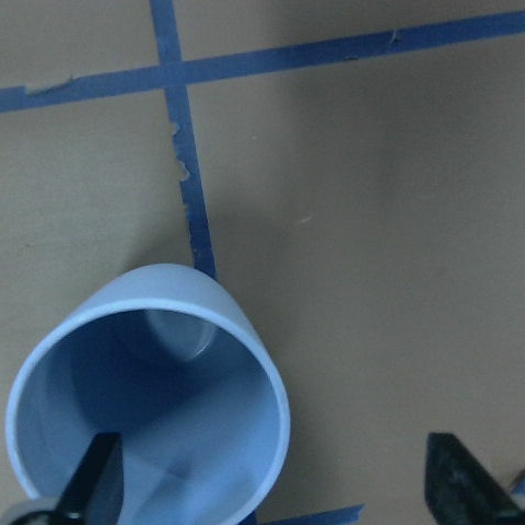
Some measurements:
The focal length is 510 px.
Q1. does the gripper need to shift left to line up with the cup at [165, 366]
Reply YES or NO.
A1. YES

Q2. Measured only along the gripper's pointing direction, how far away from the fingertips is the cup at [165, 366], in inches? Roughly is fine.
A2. 3 inches

